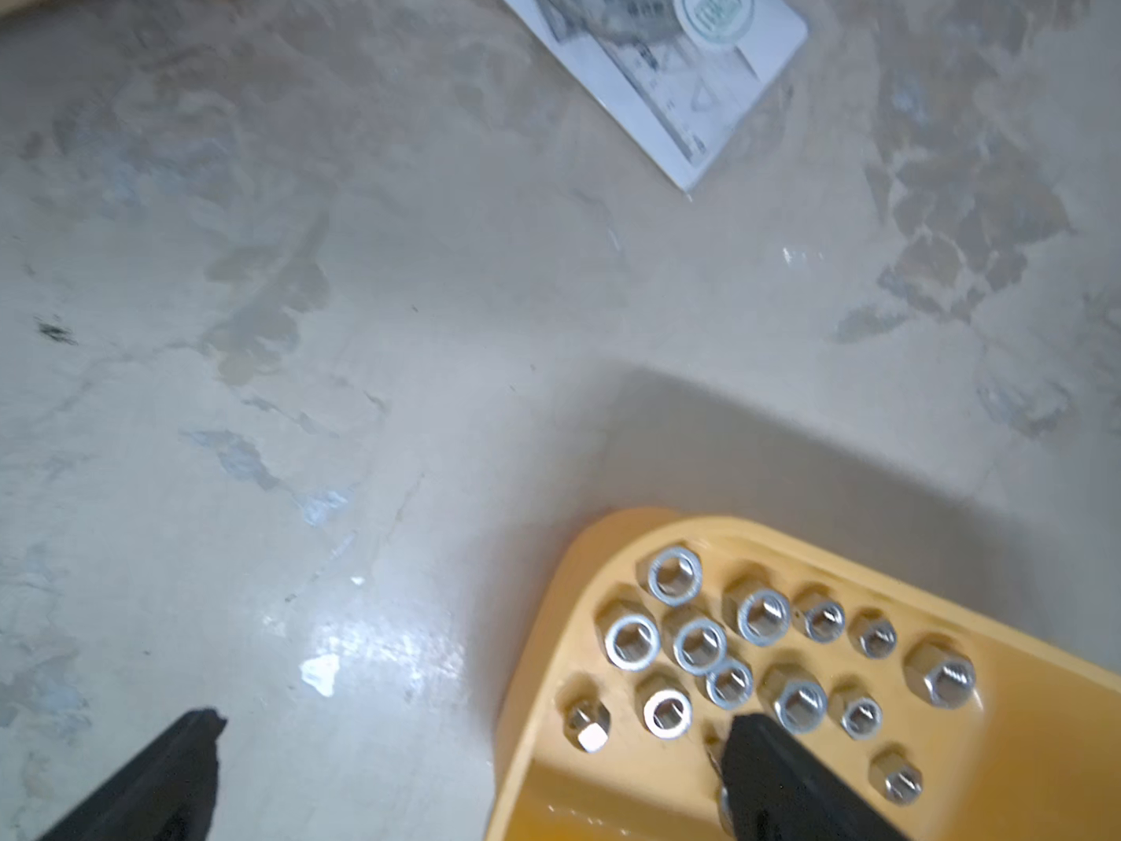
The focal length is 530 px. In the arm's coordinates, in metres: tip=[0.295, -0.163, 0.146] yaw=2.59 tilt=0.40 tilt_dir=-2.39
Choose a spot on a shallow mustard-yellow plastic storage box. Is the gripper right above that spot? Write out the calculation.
Shallow mustard-yellow plastic storage box: at (1057, 798)
Spot straight below the gripper: (448, 539)
Error right in the image ~ 0.257 m
Error up in the image ~ -0.104 m
Image right, in the arm's axes = (cos(yaw), sin(yaw)) = (cos(2.59), sin(2.59)) = (-0.852, 0.524)
Image up, in the arm's axes = (-sin(yaw), cos(yaw)) = (-0.524, -0.852)
Move = error right * image right + error up * image up = 0.257 * (-0.852, 0.524) + (-0.104) * (-0.524, -0.852) = (-0.164, 0.223) m
Target = tip + move = (0.295, -0.163) + (-0.164, 0.223) = (0.131, 0.060) m
Distance to move = sqrt((-0.164)**2 + 0.223**2) = 0.277 m
Lined up (within 0.02 m)? 0.277 >= 0.02, so no
